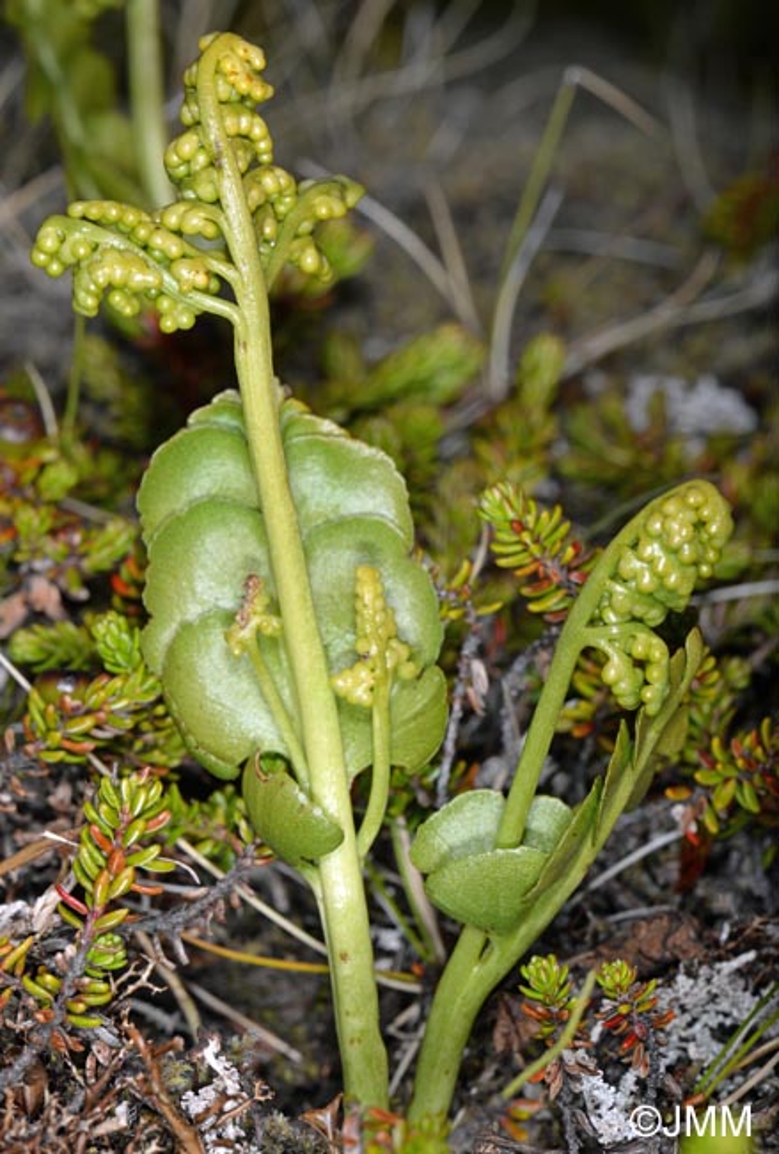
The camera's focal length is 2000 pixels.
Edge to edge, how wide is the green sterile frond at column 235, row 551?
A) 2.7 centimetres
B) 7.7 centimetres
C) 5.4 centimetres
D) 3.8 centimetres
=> A)
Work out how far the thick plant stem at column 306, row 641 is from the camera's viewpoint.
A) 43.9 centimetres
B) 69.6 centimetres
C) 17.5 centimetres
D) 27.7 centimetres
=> C)
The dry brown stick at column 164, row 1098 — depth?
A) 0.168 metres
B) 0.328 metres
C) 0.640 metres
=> A)
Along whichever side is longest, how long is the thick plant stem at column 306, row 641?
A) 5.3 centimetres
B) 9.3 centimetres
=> B)
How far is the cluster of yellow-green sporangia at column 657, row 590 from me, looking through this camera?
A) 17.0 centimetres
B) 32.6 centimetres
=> A)
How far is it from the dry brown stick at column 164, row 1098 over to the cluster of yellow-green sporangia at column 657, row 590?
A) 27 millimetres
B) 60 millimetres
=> B)
